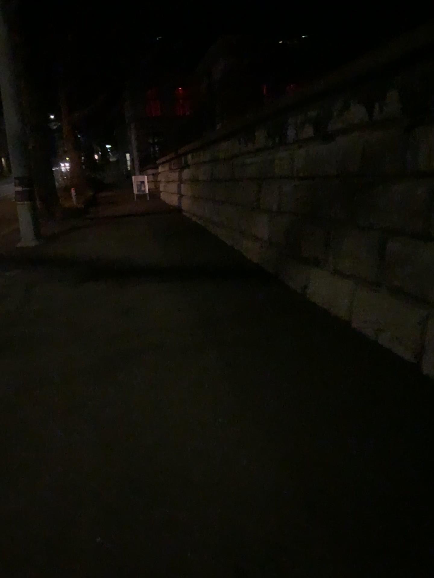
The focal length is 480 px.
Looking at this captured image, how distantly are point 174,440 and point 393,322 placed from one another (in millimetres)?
2049

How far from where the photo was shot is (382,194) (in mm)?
4008

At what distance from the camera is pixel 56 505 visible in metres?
2.31

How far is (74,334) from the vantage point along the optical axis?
482 cm

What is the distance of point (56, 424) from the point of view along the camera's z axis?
3086mm

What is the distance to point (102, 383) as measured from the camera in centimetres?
364

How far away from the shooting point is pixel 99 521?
2174 mm

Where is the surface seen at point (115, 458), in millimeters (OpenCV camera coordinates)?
(-556, 970, 2654)

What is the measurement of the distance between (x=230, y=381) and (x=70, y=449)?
1227 mm

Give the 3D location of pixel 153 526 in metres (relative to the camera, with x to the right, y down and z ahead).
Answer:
(-0.27, 1.07, 2.12)

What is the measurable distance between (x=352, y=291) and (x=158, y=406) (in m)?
2.23

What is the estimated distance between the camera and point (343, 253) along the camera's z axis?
470cm

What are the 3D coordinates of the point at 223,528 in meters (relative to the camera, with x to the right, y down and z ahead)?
(0.03, 1.06, 2.07)

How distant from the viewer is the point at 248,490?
2.30 metres

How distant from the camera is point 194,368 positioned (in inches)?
150
